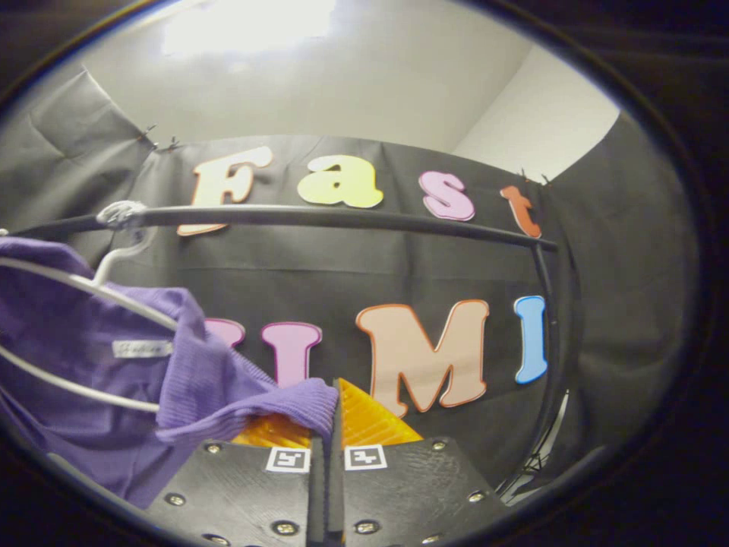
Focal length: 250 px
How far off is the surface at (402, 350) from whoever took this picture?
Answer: approx. 45.0 centimetres
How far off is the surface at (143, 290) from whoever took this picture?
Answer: approx. 14.4 centimetres
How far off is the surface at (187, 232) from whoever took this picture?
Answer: approx. 49.8 centimetres
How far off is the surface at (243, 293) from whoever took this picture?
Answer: approx. 45.6 centimetres
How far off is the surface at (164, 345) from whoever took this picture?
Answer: approx. 13.1 centimetres
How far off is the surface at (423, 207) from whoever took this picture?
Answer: approx. 69.3 centimetres
